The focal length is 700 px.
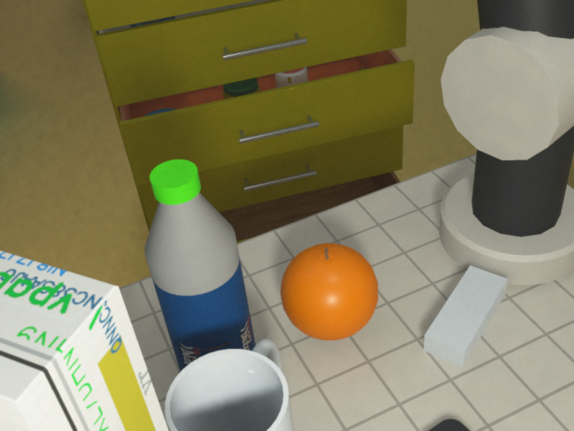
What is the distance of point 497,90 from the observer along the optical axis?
0.505m

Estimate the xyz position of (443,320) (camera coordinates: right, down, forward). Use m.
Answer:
(0.123, 0.083, 0.554)

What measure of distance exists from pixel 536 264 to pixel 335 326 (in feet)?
0.590

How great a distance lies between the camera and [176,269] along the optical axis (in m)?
0.453

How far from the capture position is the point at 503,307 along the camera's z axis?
583 mm

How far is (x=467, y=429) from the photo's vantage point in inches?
19.33

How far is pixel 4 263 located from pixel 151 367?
32.6cm

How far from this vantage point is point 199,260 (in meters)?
0.452

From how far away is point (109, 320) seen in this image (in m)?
0.246

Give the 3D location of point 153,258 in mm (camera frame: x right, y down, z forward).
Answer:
(-88, 28, 460)

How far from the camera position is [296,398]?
1.749ft

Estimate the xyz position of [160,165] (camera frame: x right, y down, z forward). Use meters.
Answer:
(-0.081, -0.032, 0.447)

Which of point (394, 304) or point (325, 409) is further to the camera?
point (394, 304)

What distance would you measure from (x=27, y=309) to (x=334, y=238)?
0.447m

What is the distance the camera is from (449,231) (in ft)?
2.015

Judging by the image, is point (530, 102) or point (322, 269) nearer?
point (530, 102)

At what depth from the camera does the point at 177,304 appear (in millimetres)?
473

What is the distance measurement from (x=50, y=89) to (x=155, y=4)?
125.5cm

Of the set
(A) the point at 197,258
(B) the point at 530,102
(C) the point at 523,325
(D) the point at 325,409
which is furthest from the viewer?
(C) the point at 523,325

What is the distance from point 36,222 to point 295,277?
1.375 meters

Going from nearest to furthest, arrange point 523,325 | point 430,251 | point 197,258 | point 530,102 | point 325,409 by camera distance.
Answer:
point 197,258, point 530,102, point 325,409, point 523,325, point 430,251

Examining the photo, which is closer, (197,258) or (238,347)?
(197,258)

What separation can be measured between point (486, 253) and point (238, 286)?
224 millimetres
